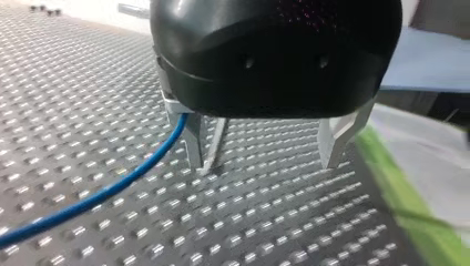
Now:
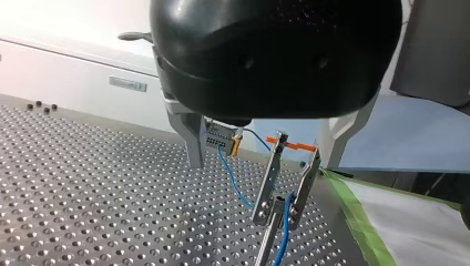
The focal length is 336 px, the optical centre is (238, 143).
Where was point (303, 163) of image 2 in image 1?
hidden
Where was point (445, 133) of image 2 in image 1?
[455, 60]
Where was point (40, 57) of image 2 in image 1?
out of view
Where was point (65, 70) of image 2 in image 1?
out of view
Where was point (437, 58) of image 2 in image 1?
out of view
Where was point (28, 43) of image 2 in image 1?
out of view
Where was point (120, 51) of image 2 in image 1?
out of view
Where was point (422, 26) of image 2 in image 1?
out of view
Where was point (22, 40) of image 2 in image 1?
out of view
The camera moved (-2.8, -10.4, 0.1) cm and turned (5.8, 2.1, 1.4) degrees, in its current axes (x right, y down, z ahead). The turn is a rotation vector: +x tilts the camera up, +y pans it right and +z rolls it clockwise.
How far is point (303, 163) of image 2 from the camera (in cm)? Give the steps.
Same point in image 1: hidden, so can't triangulate
Estimated depth ≈ 69.4 cm
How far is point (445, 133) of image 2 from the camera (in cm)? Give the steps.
Same point in image 1: (455, 60)
Lens distortion: small
Corrected for the turn = (455, 60) rotated by (-5.8, -2.1, -1.4) degrees = (432, 92)
Disparity in y = 92 - 133 = -41 px
Pixels from centre = 92 - 143 = -51 px
Depth = (focal length · move down - pixels from centre · move ahead) / disparity = (336 · (-10.4) - (-51) · 0.1) / (-41) = (-3494.4 - (-5.1)) / (-41) = -3489.3 / (-41) = 85.1 cm
